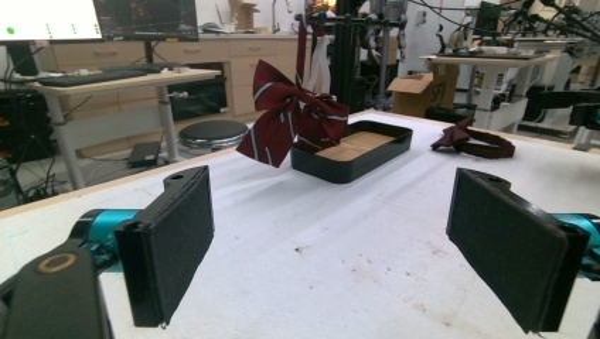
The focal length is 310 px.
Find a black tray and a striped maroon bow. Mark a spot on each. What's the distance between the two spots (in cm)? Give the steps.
Black tray: at (338, 173), depth ≈ 37.1 cm
Striped maroon bow: at (303, 122), depth ≈ 37.4 cm
Gap across the image ≈ 7.5 cm
Depth gap = 37.4 − 37.1 = 0.3 cm
Total distance = √(gap across the image² + depth gap²) = √(7.5² + 0.3²) = 7.5 cm
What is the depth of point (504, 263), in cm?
7.6
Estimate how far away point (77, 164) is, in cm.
153.8
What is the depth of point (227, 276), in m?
0.23
